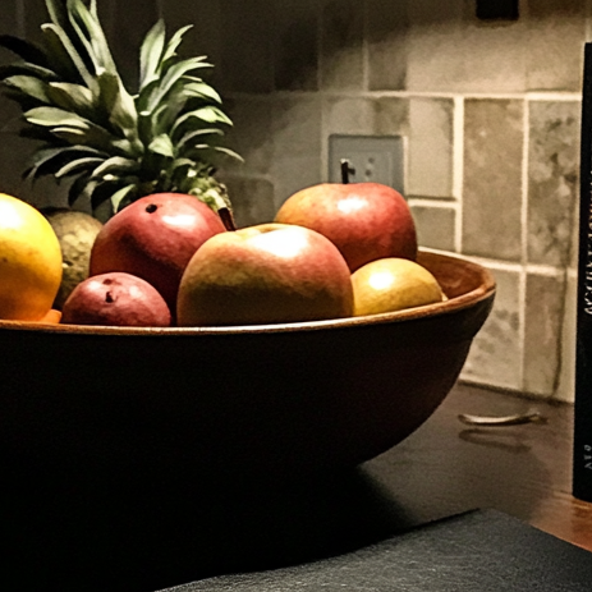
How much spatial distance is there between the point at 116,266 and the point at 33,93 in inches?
10.0

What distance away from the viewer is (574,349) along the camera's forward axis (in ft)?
3.79

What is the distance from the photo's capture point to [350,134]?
1.33 m

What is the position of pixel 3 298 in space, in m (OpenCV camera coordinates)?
(-0.19, 0.00, 0.90)

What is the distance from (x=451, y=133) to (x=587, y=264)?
36 centimetres

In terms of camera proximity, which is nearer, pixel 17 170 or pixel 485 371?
pixel 485 371

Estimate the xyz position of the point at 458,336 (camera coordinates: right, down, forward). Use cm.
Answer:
(10, 3, 85)

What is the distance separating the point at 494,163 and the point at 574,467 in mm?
368

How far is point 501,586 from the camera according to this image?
68cm

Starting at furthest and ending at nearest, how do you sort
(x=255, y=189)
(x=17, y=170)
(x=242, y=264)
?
(x=17, y=170), (x=255, y=189), (x=242, y=264)

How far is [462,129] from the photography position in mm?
1231

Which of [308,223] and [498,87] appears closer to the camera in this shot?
[308,223]

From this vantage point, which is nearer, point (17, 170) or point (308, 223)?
point (308, 223)

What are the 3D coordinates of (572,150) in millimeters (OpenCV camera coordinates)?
(237, -125, 1144)

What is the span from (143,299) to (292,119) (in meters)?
0.58

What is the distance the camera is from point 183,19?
1491mm

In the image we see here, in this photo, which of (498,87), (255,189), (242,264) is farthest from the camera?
(255,189)

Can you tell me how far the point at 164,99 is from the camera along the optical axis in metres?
1.11

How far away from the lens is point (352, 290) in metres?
0.86

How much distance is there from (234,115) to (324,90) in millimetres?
140

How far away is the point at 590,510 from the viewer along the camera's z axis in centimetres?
90

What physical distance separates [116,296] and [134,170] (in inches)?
11.3

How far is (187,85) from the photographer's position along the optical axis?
113 cm
